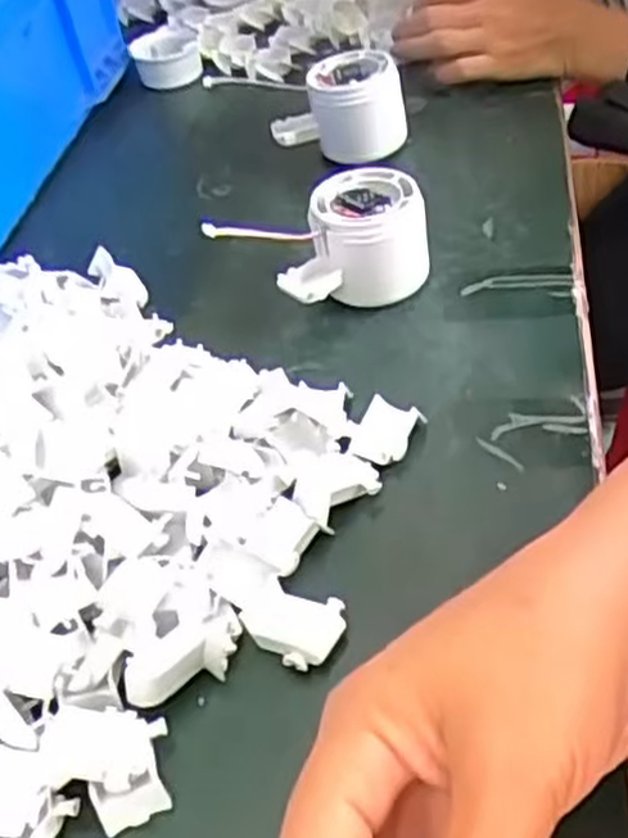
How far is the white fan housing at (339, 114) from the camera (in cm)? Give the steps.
Opposite edges: (271, 124), (407, 124)
Actual size ≈ 8.8 cm
Size in pixels = 407 − 271 = 136 px
Focal length ≈ 920 px
Depth = focal length × actual size ÷ size in pixels = 920 × 8.8 ÷ 136 = 59.5 cm
